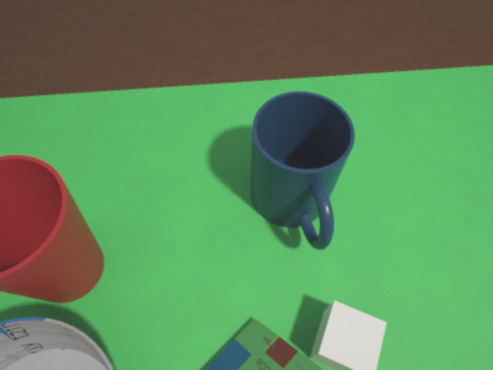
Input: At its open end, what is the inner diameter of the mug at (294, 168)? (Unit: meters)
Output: 0.07 m.
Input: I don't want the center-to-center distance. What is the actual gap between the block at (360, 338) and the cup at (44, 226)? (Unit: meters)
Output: 0.17 m.
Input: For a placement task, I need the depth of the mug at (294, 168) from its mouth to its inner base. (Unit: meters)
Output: 0.09 m.
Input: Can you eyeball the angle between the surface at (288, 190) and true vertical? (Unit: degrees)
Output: 0 degrees.
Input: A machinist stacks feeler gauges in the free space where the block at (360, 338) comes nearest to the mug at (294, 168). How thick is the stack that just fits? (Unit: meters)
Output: 0.04 m.
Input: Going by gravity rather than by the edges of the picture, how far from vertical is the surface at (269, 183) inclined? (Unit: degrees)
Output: 0 degrees.
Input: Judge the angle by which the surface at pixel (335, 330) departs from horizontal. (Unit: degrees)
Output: 0 degrees.
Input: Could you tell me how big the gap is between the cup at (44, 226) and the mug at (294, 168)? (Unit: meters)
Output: 0.12 m.
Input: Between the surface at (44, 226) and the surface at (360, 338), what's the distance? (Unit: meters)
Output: 0.25 m.
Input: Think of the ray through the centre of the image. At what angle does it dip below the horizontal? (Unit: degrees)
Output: 60 degrees.
